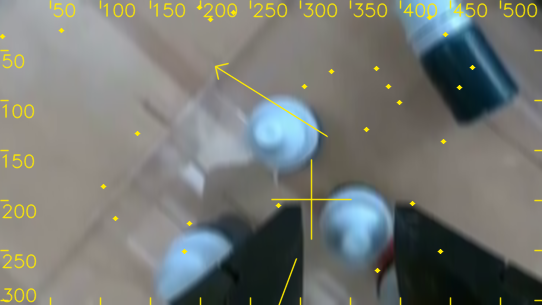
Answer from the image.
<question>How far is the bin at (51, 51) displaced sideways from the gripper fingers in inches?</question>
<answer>3.8 inches left</answer>
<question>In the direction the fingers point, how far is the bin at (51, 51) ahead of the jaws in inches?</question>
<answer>2.5 inches</answer>
